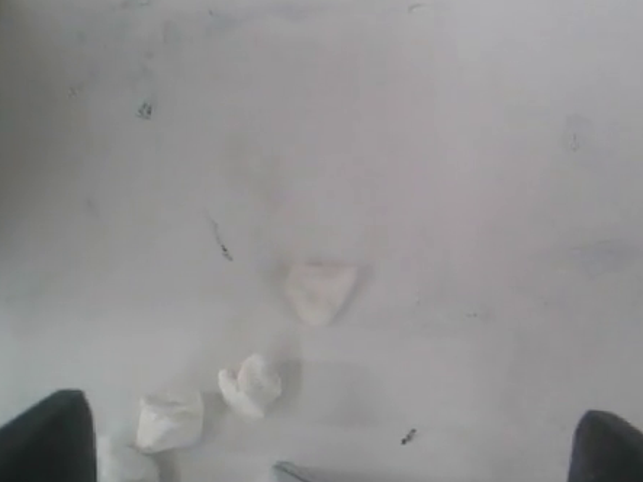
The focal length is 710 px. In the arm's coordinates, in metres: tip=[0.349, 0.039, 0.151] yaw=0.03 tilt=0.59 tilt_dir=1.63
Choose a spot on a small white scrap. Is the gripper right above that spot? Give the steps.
Small white scrap: at (317, 288)
Going straight down, the gripper lands at: (337, 442)
Error right in the image: about -0.008 m
Error up in the image: about 0.057 m
Image right, in the arm's axes = (cos(yaw), sin(yaw)) = (cos(0.03), sin(0.03)) = (1.000, 0.030)
Image up, in the arm's axes = (-sin(yaw), cos(yaw)) = (-0.030, 1.000)
Move = error right * image right + error up * image up = -0.008 * (1.000, 0.030) + 0.057 * (-0.030, 1.000) = (-0.010, 0.057) m
Goal = tip + move = (0.349, 0.039) + (-0.010, 0.057) = (0.339, 0.096) m
Length of the move = sqrt((-0.010)^2 + 0.057^2) = 0.058 m
Lined up (within 0.02 m)? 0.058 >= 0.02, so no
